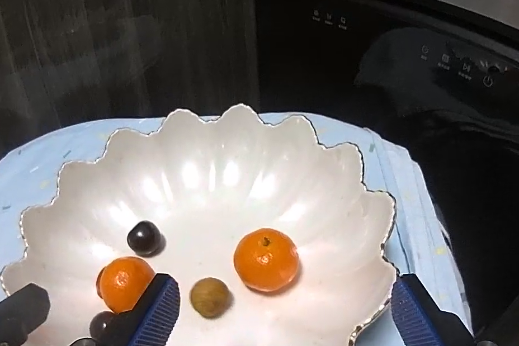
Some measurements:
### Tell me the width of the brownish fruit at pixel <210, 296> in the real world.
Approximately 0.029 m

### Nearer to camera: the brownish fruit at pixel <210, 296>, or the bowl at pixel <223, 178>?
The brownish fruit

